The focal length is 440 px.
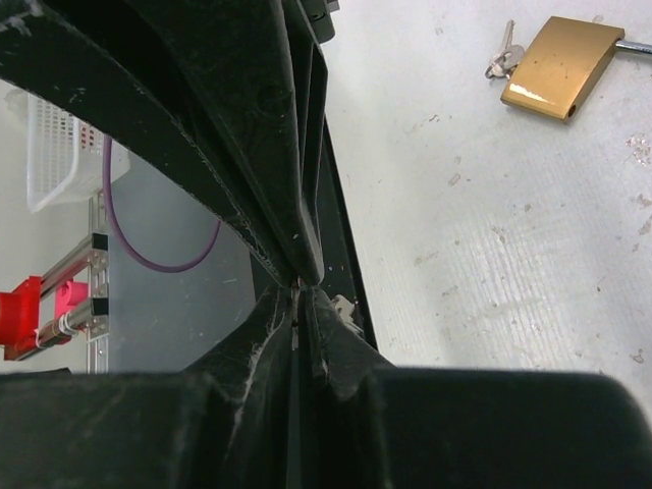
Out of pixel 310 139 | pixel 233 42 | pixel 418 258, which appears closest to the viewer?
pixel 233 42

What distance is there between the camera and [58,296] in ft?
2.77

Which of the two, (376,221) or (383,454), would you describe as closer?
(383,454)

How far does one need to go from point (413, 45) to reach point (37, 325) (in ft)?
2.99

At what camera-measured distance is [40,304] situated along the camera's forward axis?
908mm

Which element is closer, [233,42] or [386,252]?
[233,42]

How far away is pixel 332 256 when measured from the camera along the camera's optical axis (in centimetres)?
43.5

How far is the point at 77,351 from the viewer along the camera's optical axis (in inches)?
34.63

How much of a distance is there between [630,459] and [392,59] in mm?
446

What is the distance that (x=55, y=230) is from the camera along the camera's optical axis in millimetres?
2079

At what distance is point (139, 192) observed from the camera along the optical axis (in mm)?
732

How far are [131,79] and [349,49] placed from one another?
43.0 cm

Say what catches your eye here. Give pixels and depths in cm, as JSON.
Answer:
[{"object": "brass padlock", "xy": [562, 66], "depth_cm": 31.1}]

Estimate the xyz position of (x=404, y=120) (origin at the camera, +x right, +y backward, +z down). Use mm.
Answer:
(72, -410, -114)

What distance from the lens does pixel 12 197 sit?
6.631ft

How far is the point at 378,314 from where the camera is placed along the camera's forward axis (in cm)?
39.3

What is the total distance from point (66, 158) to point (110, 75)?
887 millimetres

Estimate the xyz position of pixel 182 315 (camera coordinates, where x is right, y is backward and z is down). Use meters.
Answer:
(-0.194, -0.591, 0.096)
